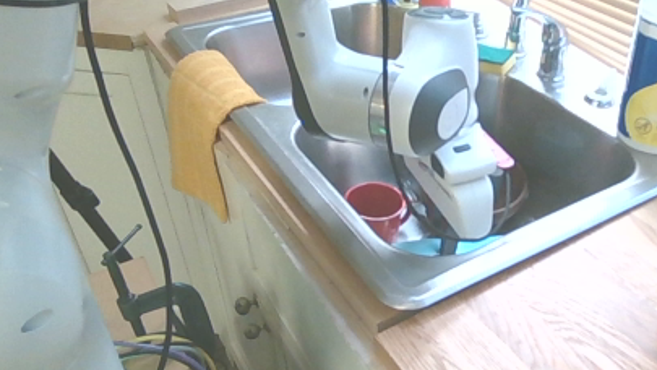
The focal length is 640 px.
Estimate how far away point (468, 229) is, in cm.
75.0
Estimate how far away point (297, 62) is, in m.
0.65
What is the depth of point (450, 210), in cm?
78.1
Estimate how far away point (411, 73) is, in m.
0.64
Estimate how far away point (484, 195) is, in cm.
73.9
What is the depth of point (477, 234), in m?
0.76
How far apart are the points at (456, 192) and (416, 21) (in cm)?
19.2
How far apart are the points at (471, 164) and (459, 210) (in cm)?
5.4
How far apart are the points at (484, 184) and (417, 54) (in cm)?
17.4
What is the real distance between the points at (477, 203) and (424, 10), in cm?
22.2
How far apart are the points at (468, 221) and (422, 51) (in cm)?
20.5
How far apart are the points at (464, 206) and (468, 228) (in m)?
0.03
